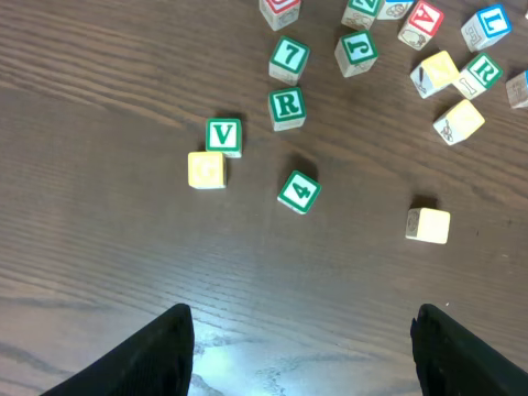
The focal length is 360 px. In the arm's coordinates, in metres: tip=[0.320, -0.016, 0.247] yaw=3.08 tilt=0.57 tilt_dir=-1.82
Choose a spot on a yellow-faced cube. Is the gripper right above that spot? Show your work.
Yellow-faced cube: pixel (206, 163)
Where the gripper would land: (267, 258)
Gap right in the image: about -0.057 m
Gap up in the image: about 0.086 m
Image right, in the arm's axes = (cos(yaw), sin(yaw)) = (cos(3.08), sin(3.08)) = (-0.998, 0.062)
Image up, in the arm's axes = (-sin(yaw), cos(yaw)) = (-0.062, -0.998)
Move = gap right * image right + gap up * image up = -0.057 * (-0.998, 0.062) + 0.086 * (-0.062, -0.998) = (0.052, -0.089) m
New position = tip + move = (0.320, -0.016) + (0.052, -0.089) = (0.372, -0.105) m
Length of the move = sqrt(0.052^2 + (-0.089)^2) = 0.103 m
Lined up (within 0.02 m)? 0.103 >= 0.02, so no
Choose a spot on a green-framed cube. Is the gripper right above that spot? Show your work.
Green-framed cube: pixel (299, 193)
Where the gripper would land: (267, 258)
Gap right in the image: about 0.027 m
Gap up in the image: about 0.062 m
Image right, in the arm's axes = (cos(yaw), sin(yaw)) = (cos(3.08), sin(3.08)) = (-0.998, 0.062)
Image up, in the arm's axes = (-sin(yaw), cos(yaw)) = (-0.062, -0.998)
Move = gap right * image right + gap up * image up = 0.027 * (-0.998, 0.062) + 0.062 * (-0.062, -0.998) = (-0.031, -0.060) m
New position = tip + move = (0.320, -0.016) + (-0.031, -0.060) = (0.289, -0.076) m
Length of the move = sqrt((-0.031)^2 + (-0.060)^2) = 0.068 m
Lined up (within 0.02 m)? 0.068 >= 0.02, so no
